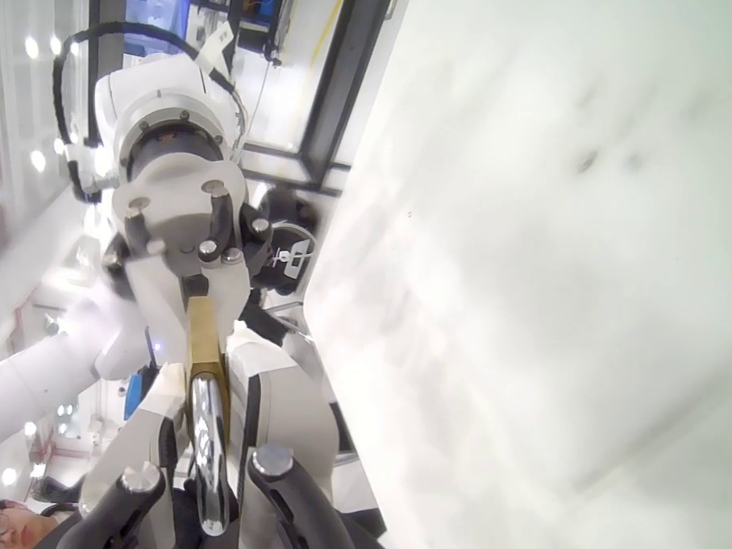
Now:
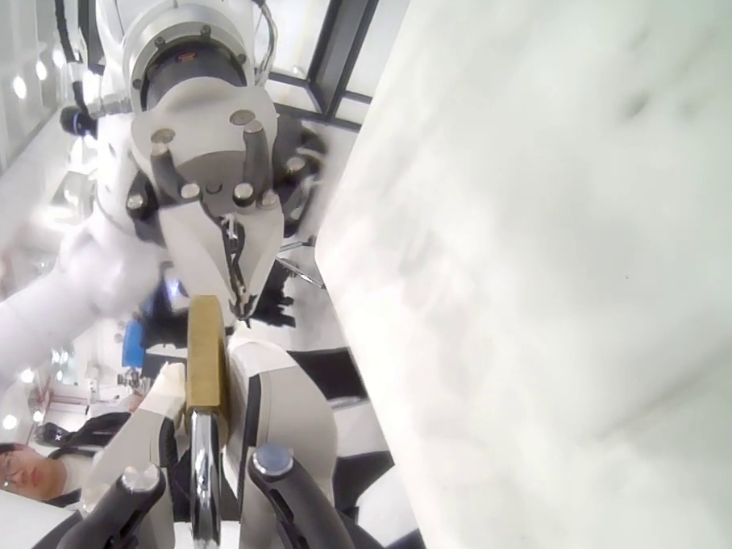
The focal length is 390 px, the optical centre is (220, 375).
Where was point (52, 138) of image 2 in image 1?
[66, 205]
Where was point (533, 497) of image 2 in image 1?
out of view
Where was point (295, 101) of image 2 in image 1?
[289, 173]
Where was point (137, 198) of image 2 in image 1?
[112, 256]
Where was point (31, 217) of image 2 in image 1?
[43, 277]
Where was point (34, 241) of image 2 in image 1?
[45, 299]
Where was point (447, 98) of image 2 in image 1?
[415, 167]
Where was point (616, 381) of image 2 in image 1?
[587, 429]
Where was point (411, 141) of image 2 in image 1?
[385, 206]
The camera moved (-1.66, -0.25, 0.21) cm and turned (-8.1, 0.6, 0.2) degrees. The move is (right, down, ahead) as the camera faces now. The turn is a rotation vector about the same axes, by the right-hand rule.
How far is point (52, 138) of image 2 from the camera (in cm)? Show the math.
Match in image 1: (66, 205)
Lens distortion: small
Without the rotation = (66, 205) rotated by (8.1, -0.6, -0.2) degrees = (48, 134)
Disparity in x = 48 − 52 = -4 px, too small to triangulate
Depth ≈ 504.3 cm
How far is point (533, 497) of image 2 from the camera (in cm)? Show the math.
Match in image 1: out of view, so can't triangulate
Depth ≈ 19.3 cm
